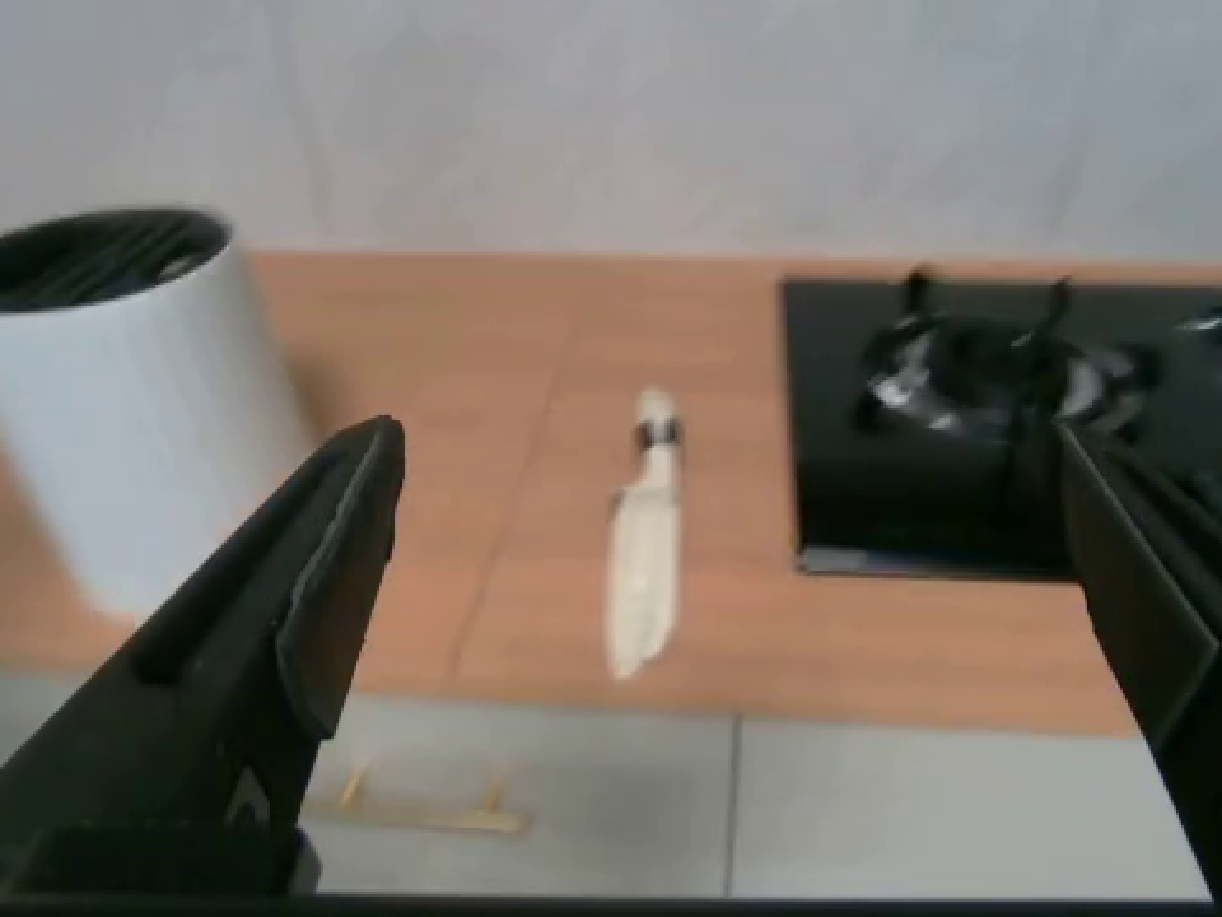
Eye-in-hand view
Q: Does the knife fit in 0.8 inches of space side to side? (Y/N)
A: N
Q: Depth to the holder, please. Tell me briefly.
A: 16.1 inches from the camera.
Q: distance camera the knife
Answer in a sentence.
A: It's about 19.4 inches away.
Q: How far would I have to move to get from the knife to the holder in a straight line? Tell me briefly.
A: About 11.2 inches.
